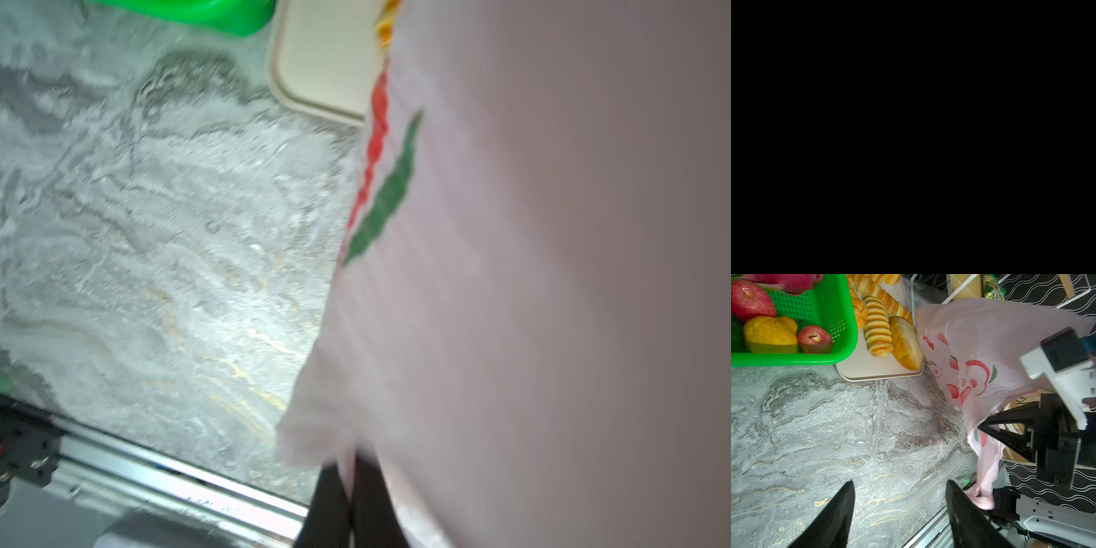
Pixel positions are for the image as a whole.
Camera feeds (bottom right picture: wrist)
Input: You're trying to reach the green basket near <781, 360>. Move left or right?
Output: left
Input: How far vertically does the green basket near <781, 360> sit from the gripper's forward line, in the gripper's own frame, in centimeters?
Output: 4.2 cm up
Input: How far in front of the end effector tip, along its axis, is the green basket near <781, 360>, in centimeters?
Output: about 15.4 cm
